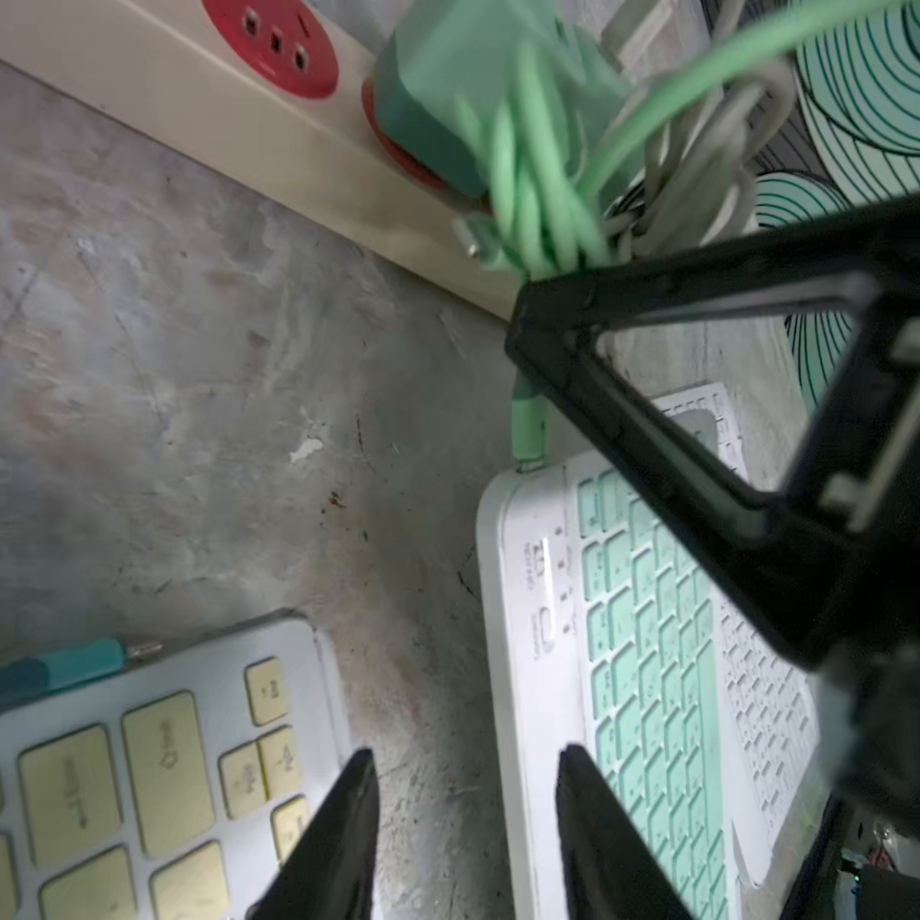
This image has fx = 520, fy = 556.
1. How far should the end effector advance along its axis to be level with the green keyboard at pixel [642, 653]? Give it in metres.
Depth-wise, along the approach, the green keyboard at pixel [642, 653] lies in front of the fingers by 0.066 metres.
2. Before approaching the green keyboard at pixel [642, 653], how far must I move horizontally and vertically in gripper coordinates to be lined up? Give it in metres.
To center the green keyboard at pixel [642, 653] on the tool axis, the gripper moves 0.058 metres to the right and 0.041 metres down.
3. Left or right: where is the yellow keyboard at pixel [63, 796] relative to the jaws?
To center on the yellow keyboard at pixel [63, 796], the arm must translate left.
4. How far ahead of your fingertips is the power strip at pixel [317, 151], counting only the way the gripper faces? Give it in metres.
Only counting the approach direction, the power strip at pixel [317, 151] is forward of the fingertip plane by 0.106 metres.
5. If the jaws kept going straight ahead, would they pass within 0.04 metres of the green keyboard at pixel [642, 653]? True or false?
False
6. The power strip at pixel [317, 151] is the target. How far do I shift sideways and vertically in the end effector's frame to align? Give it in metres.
The in-plane displacement from the gripper axis to the power strip at pixel [317, 151] amounts to 0.043 metres to the left and 0.098 metres up.
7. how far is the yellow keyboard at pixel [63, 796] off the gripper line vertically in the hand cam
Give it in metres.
On the wrist cam picture, the yellow keyboard at pixel [63, 796] is away from where the fingers aim, vertically, by 0.013 metres down.
